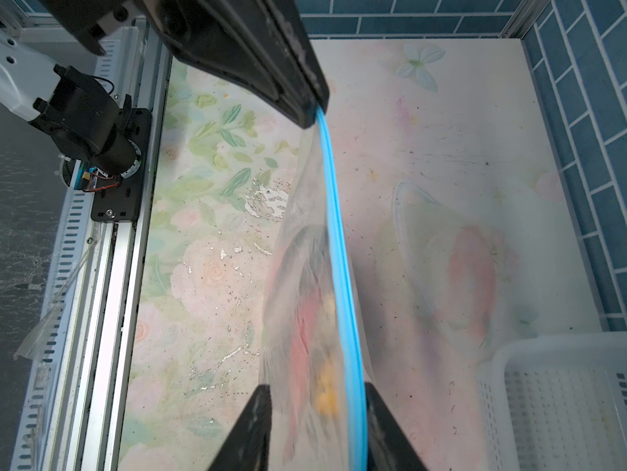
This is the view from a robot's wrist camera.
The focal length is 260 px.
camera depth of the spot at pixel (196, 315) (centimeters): 39.1
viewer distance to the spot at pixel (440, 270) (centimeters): 42.2
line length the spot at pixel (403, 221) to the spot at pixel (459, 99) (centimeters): 26.6
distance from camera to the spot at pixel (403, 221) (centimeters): 44.4
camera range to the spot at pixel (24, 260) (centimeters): 40.5
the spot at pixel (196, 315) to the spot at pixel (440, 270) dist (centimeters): 38.3
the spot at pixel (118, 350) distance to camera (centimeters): 37.8
